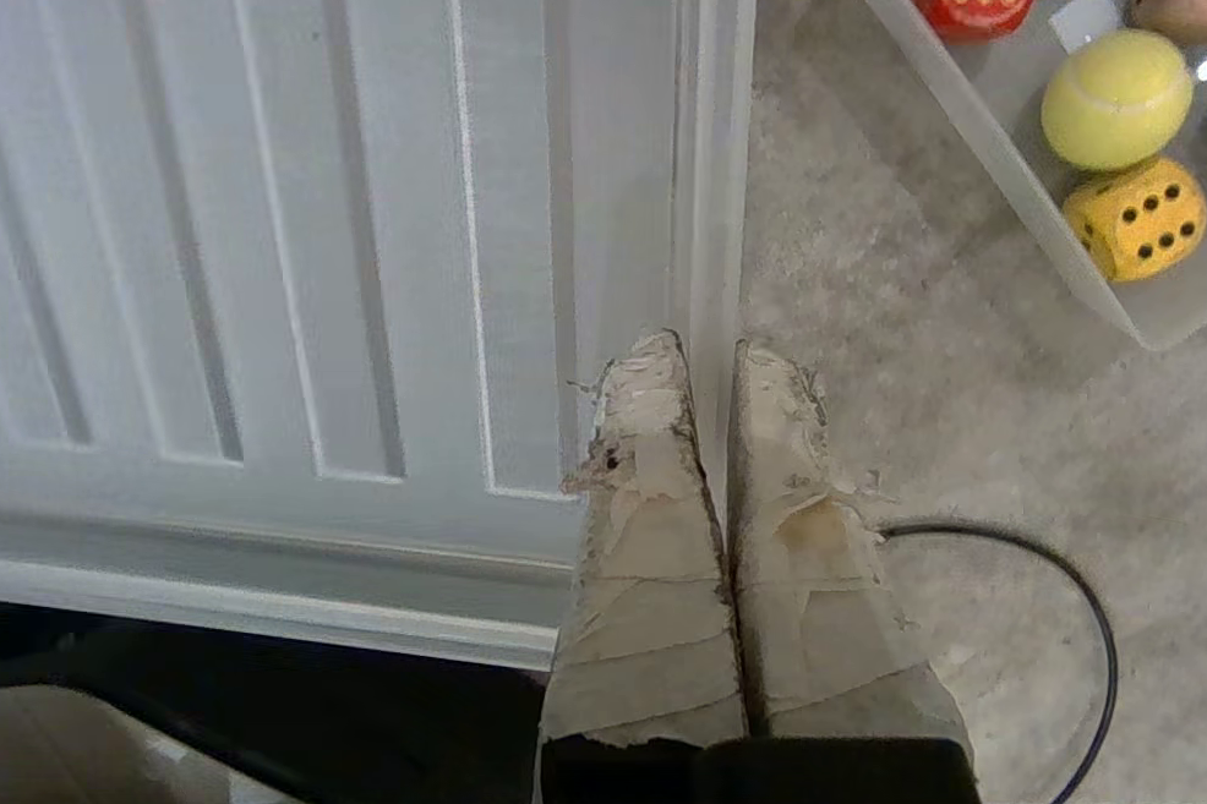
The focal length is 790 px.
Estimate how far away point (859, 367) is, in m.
0.47
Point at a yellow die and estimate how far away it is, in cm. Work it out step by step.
Location: (1139, 209)
Opposite edges: (1116, 174), (1169, 265)
Size in the image = sqrt((1169 - 1116)^2 + (265 - 174)^2) = 105 px
Actual size: about 5.3 cm
Depth = focal length * actual size / size in the image = 790 * 5.3 / 105 = 39.9 cm
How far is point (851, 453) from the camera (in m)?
0.48
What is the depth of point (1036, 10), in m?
0.41
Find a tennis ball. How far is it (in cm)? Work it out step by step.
Location: (1117, 97)
Opposite edges: (1089, 43), (1143, 158)
Size in the image = sqrt((1143 - 1089)^2 + (158 - 43)^2) = 127 px
Actual size: about 6.1 cm
Depth = focal length * actual size / size in the image = 790 * 6.1 / 127 = 37.9 cm
